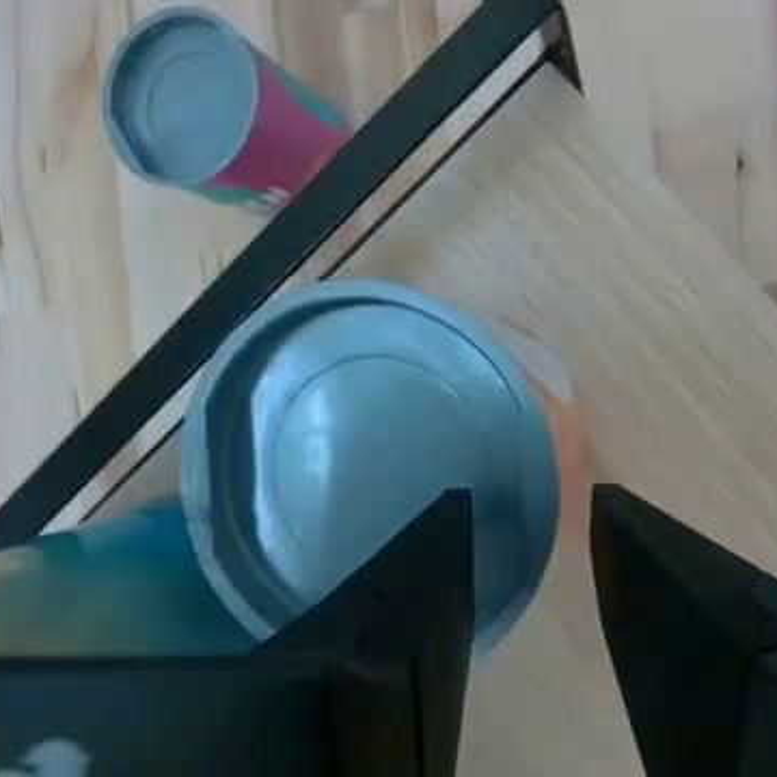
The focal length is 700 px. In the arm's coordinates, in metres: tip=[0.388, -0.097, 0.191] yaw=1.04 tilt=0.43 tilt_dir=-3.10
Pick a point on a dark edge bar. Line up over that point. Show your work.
Dark edge bar: at (273, 249)
Going straight down, the gripper lands at: (534, 512)
Error right in the picture ≈ -0.054 m
Error up in the picture ≈ 0.050 m
Picture right, in the arm's axes = (cos(yaw), sin(yaw)) = (cos(1.04), sin(1.04)) = (0.506, 0.862)
Picture up, in the arm's axes = (-sin(yaw), cos(yaw)) = (-0.862, 0.506)
Move = error right × picture right + error up × picture up = -0.054 × (0.506, 0.862) + 0.050 × (-0.862, 0.506) = (-0.070, -0.021) m
New position = tip + move = (0.388, -0.097) + (-0.070, -0.021) = (0.318, -0.118) m
Length of the move = √((-0.070)² + (-0.021)²) = 0.073 m
Already lined up (within 0.02 m)? 0.073 ≥ 0.02, so no
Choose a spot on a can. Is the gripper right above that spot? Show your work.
Can: at (225, 130)
Going straight down, the gripper lands at: (534, 512)
Error right in the picture ≈ -0.130 m
Error up in the picture ≈ 0.119 m
Picture right, in the arm's axes = (cos(yaw), sin(yaw)) = (cos(1.04), sin(1.04)) = (0.506, 0.862)
Picture up, in the arm's axes = (-sin(yaw), cos(yaw)) = (-0.862, 0.506)
Move = error right × picture right + error up × picture up = -0.130 × (0.506, 0.862) + 0.119 × (-0.862, 0.506) = (-0.168, -0.052) m
New position = tip + move = (0.388, -0.097) + (-0.168, -0.052) = (0.220, -0.149) m
Length of the move = √((-0.168)² + (-0.052)²) = 0.176 m
Lined up (within 0.02 m)? 0.176 ≥ 0.02, so no
